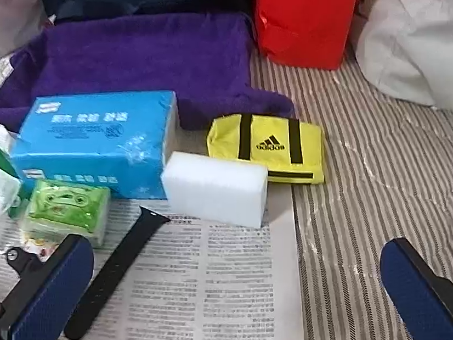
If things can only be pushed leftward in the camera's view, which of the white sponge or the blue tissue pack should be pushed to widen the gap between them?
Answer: the blue tissue pack
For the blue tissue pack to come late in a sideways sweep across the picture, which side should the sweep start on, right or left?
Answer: right
